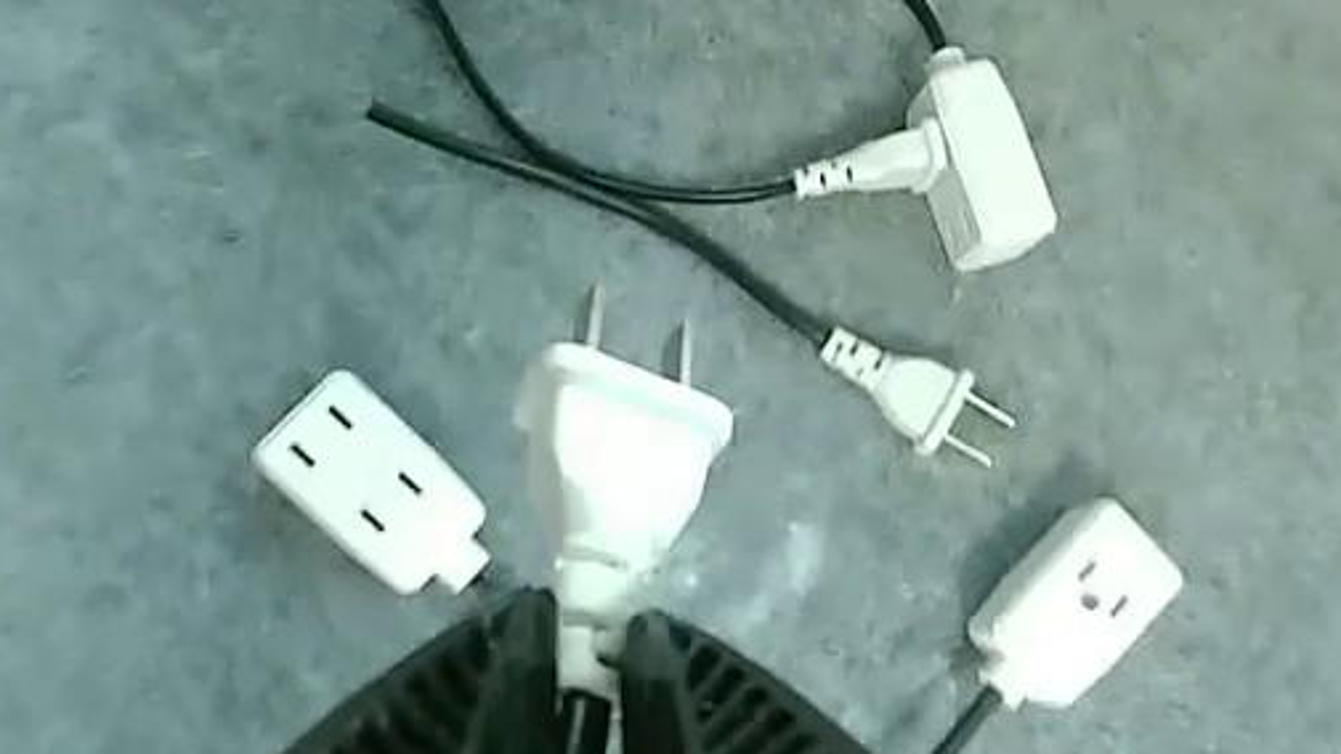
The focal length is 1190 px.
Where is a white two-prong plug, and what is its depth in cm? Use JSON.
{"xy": [625, 452], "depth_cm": 13.9}
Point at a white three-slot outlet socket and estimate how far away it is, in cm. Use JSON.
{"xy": [370, 479], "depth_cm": 27.5}
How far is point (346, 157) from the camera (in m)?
0.306
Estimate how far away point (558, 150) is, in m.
0.315
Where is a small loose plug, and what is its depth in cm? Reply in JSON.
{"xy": [928, 402], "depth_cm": 31.3}
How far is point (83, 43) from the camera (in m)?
0.300
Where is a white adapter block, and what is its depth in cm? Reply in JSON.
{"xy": [986, 165], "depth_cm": 30.4}
